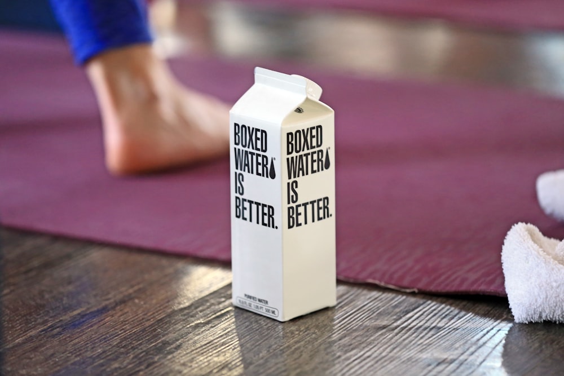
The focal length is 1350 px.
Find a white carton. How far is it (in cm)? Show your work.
Location: (283, 198)
Opposite edges: (281, 74), (283, 320)
Size in pixels = √((283 − 281)² + (320 − 74)²) = 246 px
Physical size ≈ 19.8 cm
Depth = focal length × physical size / size in pixels = 1350 × 19.8 / 246 = 108.7 cm
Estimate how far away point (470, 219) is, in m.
1.305
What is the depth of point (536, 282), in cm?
107.7
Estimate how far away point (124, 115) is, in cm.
148.5
